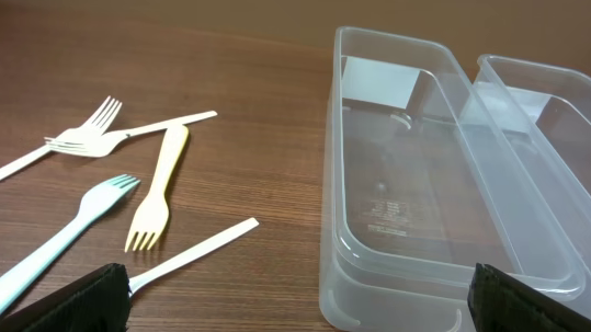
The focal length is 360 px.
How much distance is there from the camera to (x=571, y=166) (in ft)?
1.326

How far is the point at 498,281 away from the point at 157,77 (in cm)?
45.4

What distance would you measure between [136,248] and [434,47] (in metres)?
0.363

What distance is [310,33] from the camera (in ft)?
1.909

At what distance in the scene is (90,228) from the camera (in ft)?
0.905

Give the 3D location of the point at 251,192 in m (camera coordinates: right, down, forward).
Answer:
(-0.040, 0.024, 0.327)

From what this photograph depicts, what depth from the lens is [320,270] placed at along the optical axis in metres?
0.276

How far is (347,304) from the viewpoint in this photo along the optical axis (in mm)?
221

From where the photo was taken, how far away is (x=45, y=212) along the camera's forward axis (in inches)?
11.06

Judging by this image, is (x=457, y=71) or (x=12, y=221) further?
(x=457, y=71)

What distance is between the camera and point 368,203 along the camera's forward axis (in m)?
0.336

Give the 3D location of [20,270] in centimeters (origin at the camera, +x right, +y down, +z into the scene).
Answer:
(-18.5, 7.0, 24.2)

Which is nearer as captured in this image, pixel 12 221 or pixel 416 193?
pixel 12 221

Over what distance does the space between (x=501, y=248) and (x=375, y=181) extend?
12.7cm

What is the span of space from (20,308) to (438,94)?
0.425m

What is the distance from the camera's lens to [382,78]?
0.432 m

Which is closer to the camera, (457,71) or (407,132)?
(457,71)
